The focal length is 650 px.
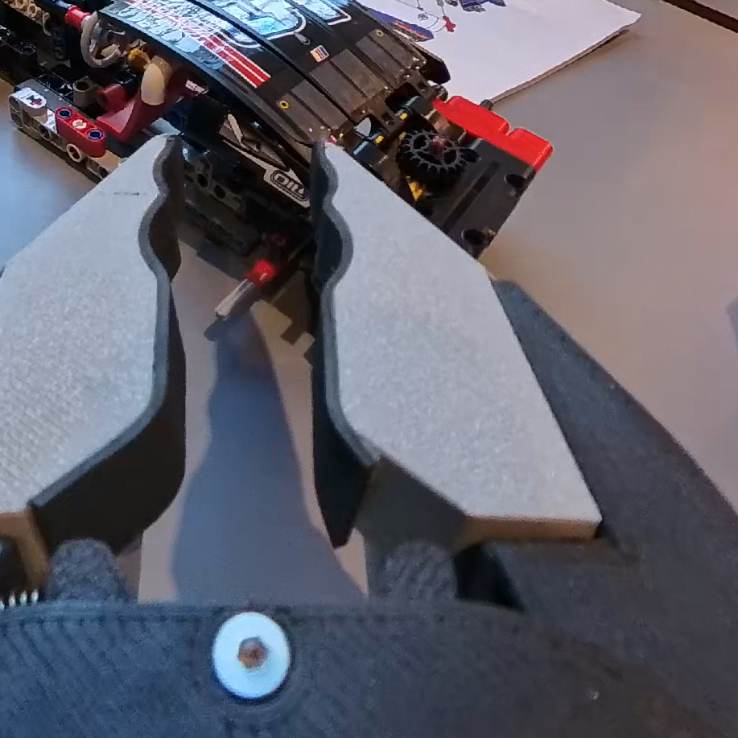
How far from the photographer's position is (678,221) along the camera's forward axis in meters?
0.293

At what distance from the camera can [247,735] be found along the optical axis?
0.052 meters

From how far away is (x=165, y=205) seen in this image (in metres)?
0.102

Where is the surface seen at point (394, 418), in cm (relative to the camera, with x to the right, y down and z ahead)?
(0.2, 0.4, 7.9)

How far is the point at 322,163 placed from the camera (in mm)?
118

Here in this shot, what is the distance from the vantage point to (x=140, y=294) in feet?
0.286

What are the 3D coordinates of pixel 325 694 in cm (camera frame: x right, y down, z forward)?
(-0.4, 2.3, 5.5)

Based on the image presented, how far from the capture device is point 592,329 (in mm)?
249

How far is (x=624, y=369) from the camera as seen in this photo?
0.800ft

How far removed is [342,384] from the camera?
0.265 ft

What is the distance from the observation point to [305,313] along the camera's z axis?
0.713ft

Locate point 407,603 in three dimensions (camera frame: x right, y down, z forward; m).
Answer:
(0.002, 0.019, 0.064)
